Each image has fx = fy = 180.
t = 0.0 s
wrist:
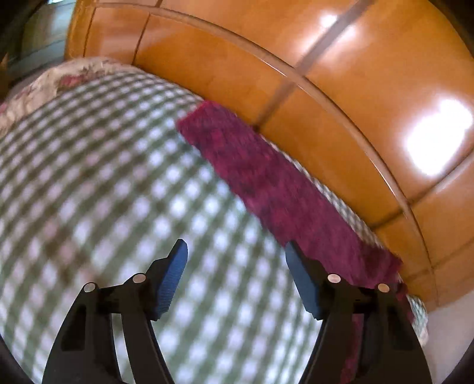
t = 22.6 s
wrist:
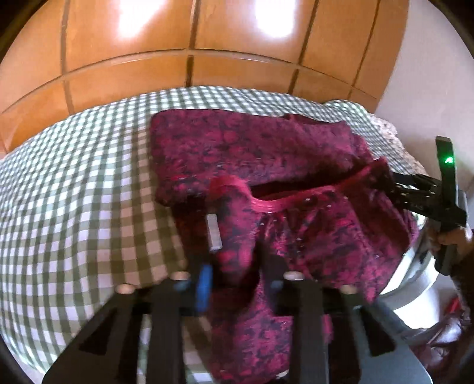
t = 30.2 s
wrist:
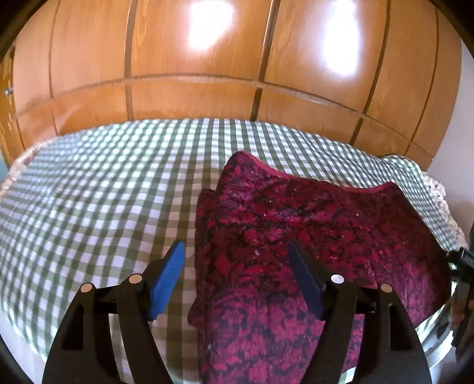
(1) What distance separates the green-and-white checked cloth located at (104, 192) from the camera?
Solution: 256 millimeters
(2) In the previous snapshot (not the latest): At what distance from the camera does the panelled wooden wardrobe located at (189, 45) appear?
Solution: 376 millimeters
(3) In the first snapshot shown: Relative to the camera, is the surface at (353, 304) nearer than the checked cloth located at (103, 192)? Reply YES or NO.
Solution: YES
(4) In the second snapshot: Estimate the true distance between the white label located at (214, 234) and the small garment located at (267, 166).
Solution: 136 millimeters
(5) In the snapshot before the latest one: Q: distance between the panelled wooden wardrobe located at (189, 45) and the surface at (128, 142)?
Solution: 358 millimeters
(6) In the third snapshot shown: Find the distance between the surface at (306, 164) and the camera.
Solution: 406 millimeters
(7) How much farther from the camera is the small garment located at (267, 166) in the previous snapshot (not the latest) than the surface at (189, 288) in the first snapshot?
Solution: 44 millimeters
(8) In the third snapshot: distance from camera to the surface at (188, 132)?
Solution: 426 millimeters
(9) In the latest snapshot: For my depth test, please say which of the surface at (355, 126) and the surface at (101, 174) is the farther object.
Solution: the surface at (355, 126)
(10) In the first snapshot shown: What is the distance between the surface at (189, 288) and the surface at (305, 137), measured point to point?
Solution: 378 millimeters
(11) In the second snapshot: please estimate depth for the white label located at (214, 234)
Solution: 98 millimeters
